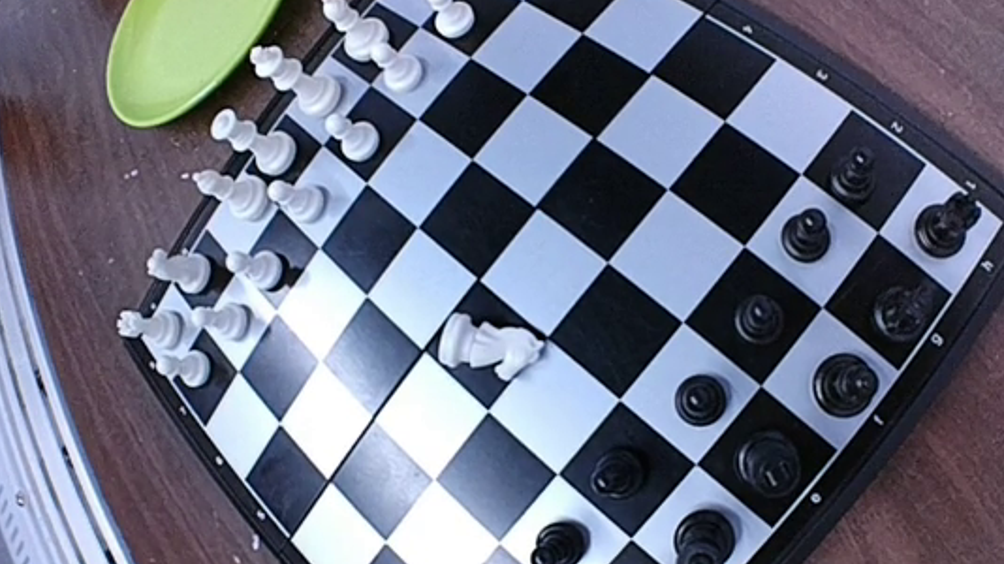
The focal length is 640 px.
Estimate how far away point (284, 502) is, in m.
0.228
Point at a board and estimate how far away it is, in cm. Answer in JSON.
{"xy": [596, 168], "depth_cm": 21.2}
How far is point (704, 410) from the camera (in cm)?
19.1
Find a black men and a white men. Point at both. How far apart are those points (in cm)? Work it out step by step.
Black men: pixel (764, 461), depth ≈ 18.4 cm
White men: pixel (313, 94), depth ≈ 22.9 cm
Gap across the image ≈ 21.4 cm
Depth gap = 22.9 − 18.4 = 4.5 cm
Distance = √(gap across the image² + depth gap²) = √(21.4² + 4.5²) = 21.9 cm
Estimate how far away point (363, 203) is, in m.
0.231
